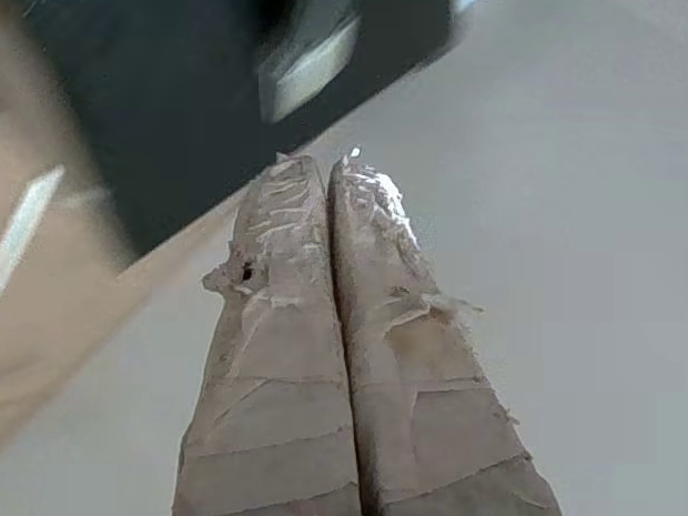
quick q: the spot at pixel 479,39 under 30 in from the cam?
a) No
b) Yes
b
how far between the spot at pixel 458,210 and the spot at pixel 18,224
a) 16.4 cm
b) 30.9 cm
b
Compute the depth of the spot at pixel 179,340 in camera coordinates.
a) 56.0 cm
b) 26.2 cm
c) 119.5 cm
a
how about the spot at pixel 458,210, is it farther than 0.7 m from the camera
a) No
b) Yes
a
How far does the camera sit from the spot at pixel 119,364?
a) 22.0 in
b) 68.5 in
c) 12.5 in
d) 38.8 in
a
